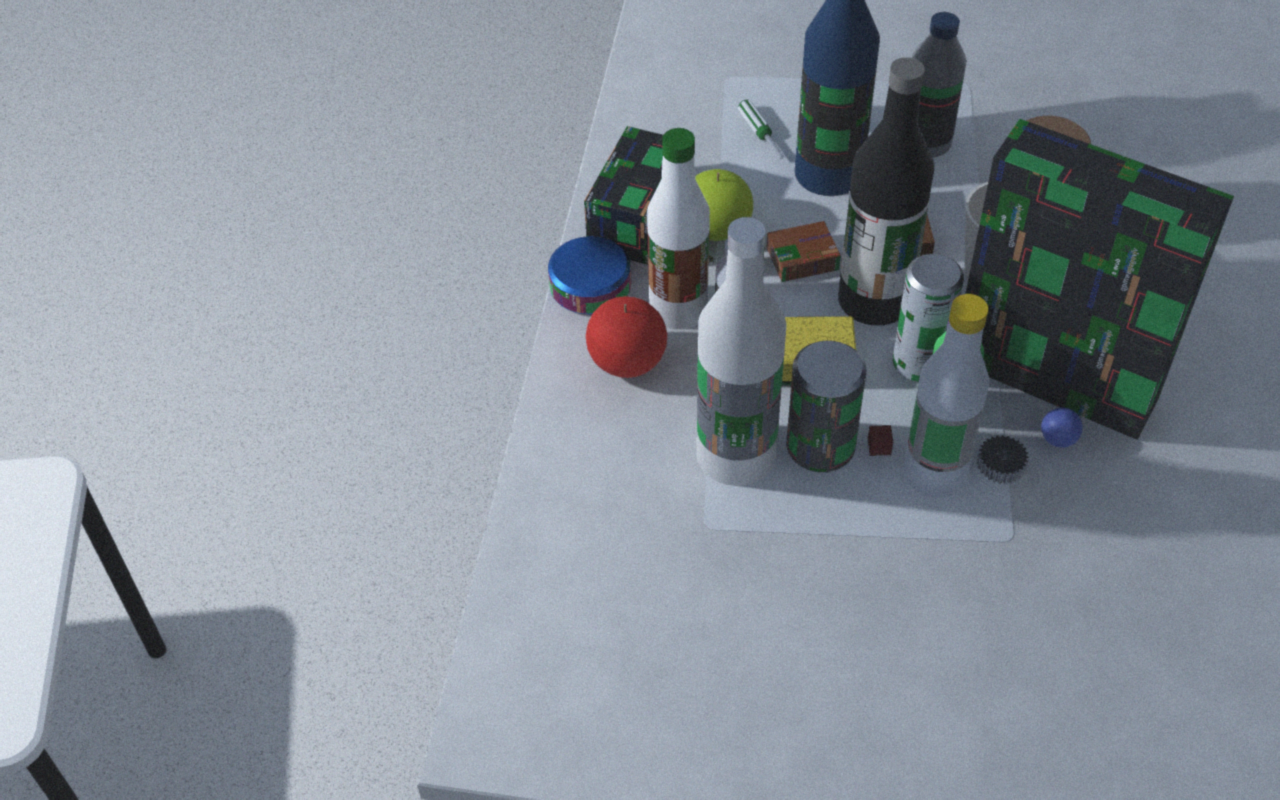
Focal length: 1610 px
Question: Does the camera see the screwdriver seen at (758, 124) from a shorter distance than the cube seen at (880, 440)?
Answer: Nope.

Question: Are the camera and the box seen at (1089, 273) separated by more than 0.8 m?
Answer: Yep.

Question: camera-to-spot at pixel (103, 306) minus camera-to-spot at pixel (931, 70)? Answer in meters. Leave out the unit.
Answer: 1.17

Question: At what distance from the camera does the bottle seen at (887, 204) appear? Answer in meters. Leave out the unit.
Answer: 1.50

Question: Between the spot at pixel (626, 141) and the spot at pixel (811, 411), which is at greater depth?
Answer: spot at pixel (626, 141)

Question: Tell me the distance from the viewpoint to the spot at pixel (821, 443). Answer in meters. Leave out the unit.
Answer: 1.48

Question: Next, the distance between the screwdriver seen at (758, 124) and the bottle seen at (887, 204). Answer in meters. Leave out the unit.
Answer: 0.34

